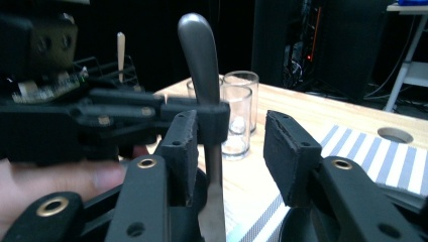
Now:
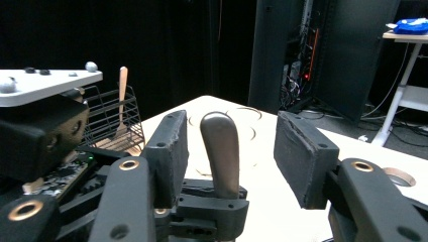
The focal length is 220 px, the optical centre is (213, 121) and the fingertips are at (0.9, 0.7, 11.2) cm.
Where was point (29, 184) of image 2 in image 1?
[24, 85]
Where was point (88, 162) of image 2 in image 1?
[79, 82]
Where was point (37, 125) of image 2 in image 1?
[27, 15]
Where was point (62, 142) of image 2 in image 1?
[52, 51]
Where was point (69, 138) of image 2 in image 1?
[59, 51]
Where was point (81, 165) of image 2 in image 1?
[73, 82]
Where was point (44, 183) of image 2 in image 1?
[39, 89]
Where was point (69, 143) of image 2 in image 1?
[60, 58]
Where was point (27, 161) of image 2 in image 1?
[19, 53]
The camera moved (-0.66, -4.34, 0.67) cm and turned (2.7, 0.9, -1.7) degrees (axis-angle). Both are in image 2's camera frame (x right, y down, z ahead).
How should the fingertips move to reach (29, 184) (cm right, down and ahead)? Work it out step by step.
Same point in image 1: (24, 85)
Lens distortion: small
Without the rotation = (24, 85) rotated by (-2.7, -0.9, 1.7) degrees = (20, 89)
Parallax in y = 89 - 184 = -95 px
Pixels from centre = 89 - 121 = -32 px
Depth = (focal length * move down - pixels from centre * move ahead) / parallax = (220 * (-4.34) - (-32) * 0.67) / (-95) = (-954.8 - (-21.44)) / (-95) = -933.36 / (-95) = 9.8 cm
Right of the camera = (x - centre x) * depth / focal length = (29 - 213) * 9.8 / 220 = -8.2 cm
Down from the camera = (y - centre y) * depth / focal length = (184 - 121) * 9.8 / 220 = 2.8 cm
Offset = (right, down, depth) - fingertips = (-8.2, 2.8, 9.8) - (0.9, 0.7, 11.2) = (-9.1, 2.1, -1.4) cm
Between the fingers? no
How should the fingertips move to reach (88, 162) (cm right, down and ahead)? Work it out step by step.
Same point in image 1: (79, 82)
Lens distortion: small
Without the rotation = (79, 82) rotated by (-2.7, -0.9, 1.7) degrees = (76, 88)
Parallax in y = 88 - 162 = -74 px
Pixels from centre = 88 - 121 = -33 px
Depth = (focal length * move down - pixels from centre * move ahead) / parallax = (220 * (-4.34) - (-33) * 0.67) / (-74) = (-954.8 - (-22.11)) / (-74) = -932.69 / (-74) = 12.6 cm
Right of the camera = (x - centre x) * depth / focal length = (88 - 213) * 12.6 / 220 = -7.2 cm
Down from the camera = (y - centre y) * depth / focal length = (162 - 121) * 12.6 / 220 = 2.3 cm
Offset = (right, down, depth) - fingertips = (-7.2, 2.3, 12.6) - (0.9, 0.7, 11.2) = (-8.1, 1.6, 1.4) cm
Between the fingers? no
